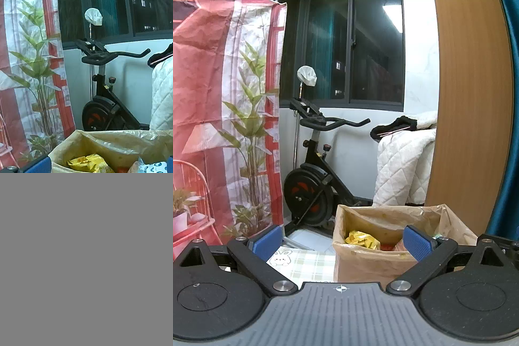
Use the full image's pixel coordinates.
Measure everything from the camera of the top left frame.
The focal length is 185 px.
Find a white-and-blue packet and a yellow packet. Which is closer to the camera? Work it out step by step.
White-and-blue packet: pixel (153, 171), depth ≈ 34.4 cm
Yellow packet: pixel (88, 163), depth ≈ 43.5 cm
Comparison: 34.4 < 43.5
Closer to the camera: white-and-blue packet
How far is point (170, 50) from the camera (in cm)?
97.9
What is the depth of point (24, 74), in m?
1.02
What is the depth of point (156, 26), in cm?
136.8
